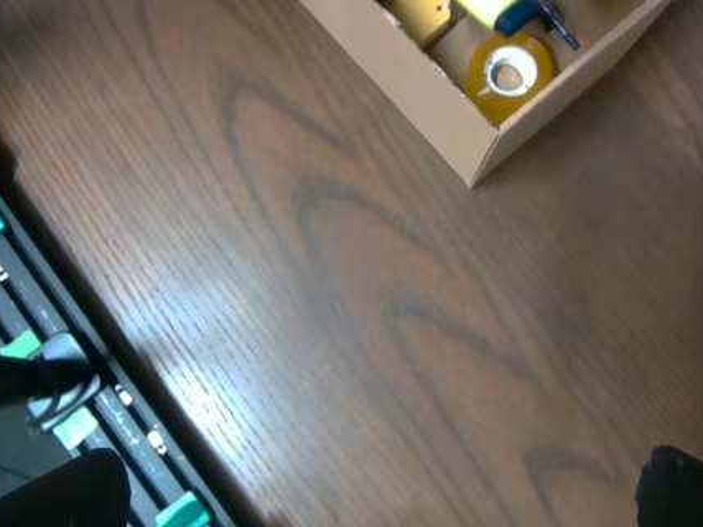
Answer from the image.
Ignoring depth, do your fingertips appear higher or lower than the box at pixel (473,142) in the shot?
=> lower
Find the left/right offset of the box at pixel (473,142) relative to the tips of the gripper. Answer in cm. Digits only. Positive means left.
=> -5.2
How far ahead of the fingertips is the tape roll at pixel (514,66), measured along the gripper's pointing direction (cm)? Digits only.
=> 31.6
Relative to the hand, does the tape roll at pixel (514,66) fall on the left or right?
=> right
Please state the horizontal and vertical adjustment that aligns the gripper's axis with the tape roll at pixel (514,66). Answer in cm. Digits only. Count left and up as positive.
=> -9.1, 6.2
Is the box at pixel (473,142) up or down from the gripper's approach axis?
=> up
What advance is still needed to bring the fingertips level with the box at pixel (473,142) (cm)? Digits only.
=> 22.9
